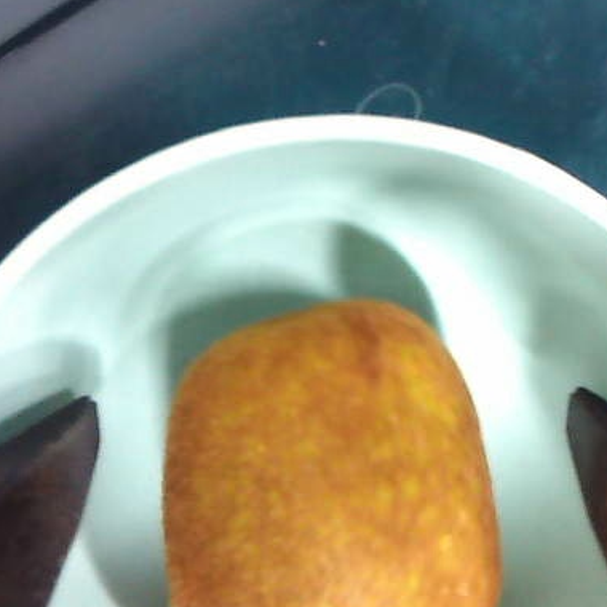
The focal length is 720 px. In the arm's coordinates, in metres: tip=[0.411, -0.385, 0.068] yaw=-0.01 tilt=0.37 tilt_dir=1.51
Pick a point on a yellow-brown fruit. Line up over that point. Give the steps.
Yellow-brown fruit: at (334, 470)
Spot straight below the gripper: (342, 412)
Gap right in the picture ~ -0.001 m
Gap up in the picture ~ -0.006 m
Picture right, in the arm's axes = (cos(yaw), sin(yaw)) = (cos(-0.01), sin(-0.01)) = (1.000, -0.010)
Picture up, in the arm's axes = (-sin(yaw), cos(yaw)) = (0.010, 1.000)
Move = gap right * picture right + gap up * picture up = -0.001 * (1.000, -0.010) + (-0.006) * (0.010, 1.000) = (-0.001, -0.006) m
New position = tip + move = (0.411, -0.385) + (-0.001, -0.006) = (0.410, -0.391) m
Distance to move = sqrt((-0.001)**2 + (-0.006)**2) = 0.006 m
Already lined up (within 0.02 m)? 0.006 < 0.02, so yes
